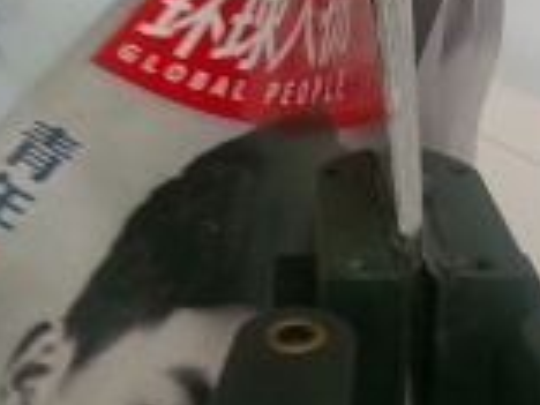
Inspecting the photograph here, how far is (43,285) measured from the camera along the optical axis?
0.695ft

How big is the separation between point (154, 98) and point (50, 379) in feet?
0.293

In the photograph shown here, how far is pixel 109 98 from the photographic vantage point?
24.0cm

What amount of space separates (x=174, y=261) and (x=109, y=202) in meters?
0.028

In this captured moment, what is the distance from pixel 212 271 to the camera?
208mm

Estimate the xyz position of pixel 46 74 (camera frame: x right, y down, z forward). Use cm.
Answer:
(-7.2, -4.2, 24.7)

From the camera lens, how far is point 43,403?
0.197 meters

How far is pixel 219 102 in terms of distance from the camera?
0.775ft

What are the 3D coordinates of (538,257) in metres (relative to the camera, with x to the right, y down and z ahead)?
(0.075, 0.016, 0.207)

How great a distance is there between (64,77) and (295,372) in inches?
7.85

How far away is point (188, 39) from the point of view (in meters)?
0.249

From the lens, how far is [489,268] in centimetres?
7.9

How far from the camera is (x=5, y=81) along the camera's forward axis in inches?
9.77

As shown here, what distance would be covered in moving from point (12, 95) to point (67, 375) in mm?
96

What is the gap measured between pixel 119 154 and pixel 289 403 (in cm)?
17.6

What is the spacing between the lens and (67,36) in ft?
0.837

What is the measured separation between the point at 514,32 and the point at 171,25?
115mm

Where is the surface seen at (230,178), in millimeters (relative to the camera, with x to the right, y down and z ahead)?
(-11, -7, 222)
